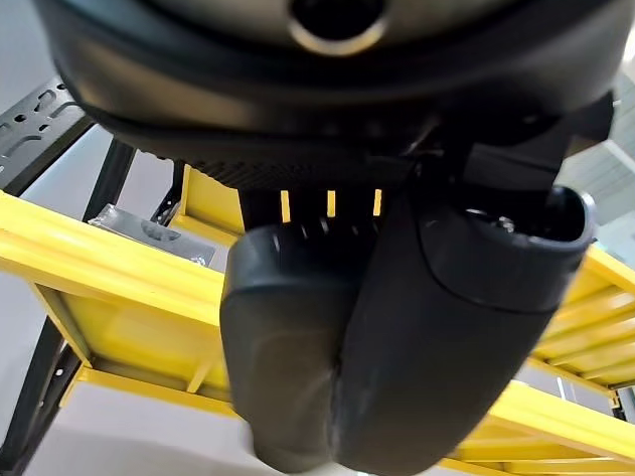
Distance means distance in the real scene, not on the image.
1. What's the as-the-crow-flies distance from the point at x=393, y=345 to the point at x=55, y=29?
3.1 inches
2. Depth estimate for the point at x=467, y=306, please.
2.2 inches
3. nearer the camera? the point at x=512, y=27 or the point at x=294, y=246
the point at x=512, y=27
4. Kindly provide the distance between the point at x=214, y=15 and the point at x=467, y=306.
2.4 inches
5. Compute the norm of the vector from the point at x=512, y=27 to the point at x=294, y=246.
2.6 inches
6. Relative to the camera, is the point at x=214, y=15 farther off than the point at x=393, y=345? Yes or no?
no
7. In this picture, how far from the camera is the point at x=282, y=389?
4.1 inches
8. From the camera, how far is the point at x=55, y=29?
1.8 inches
